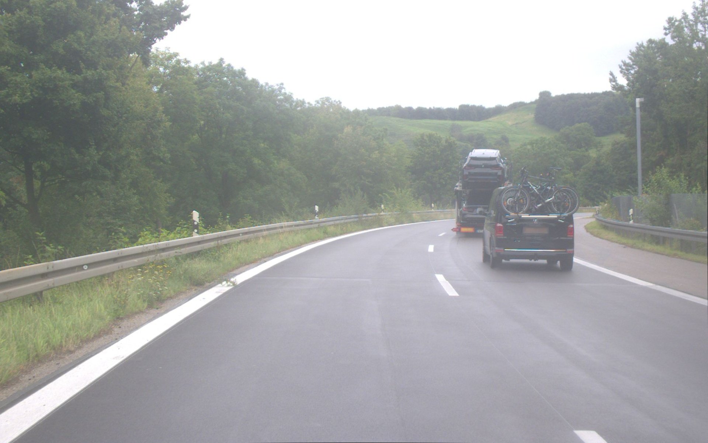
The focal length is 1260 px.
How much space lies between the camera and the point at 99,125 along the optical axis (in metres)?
31.3

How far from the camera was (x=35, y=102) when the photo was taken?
1090 inches

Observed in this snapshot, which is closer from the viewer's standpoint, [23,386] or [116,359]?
[23,386]

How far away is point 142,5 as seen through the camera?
47.4 metres

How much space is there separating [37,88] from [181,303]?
433 inches

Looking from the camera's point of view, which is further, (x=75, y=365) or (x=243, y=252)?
(x=243, y=252)

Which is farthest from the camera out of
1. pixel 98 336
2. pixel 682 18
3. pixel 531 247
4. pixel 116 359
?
pixel 682 18

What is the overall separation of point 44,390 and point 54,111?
20027mm

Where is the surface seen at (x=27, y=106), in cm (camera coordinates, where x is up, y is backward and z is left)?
(239, -2747, 705)

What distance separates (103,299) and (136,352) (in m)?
3.58

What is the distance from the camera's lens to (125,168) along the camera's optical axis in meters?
30.2

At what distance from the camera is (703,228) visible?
4066cm

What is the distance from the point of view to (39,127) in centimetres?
2871

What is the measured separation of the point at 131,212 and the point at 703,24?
28.1m

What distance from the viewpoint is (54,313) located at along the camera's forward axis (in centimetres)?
1390

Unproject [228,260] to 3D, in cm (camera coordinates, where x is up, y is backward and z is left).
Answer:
(-89, -2620, 256)

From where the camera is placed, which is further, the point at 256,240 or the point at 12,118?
the point at 256,240

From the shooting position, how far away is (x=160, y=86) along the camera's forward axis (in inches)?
2657

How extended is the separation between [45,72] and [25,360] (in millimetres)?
19217

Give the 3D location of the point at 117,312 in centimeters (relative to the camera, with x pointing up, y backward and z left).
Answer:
(-114, -1521, 282)

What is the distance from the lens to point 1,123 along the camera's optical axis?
28628 millimetres

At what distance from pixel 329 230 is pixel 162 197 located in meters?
15.6

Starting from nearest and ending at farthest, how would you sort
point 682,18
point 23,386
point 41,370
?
point 23,386 < point 41,370 < point 682,18
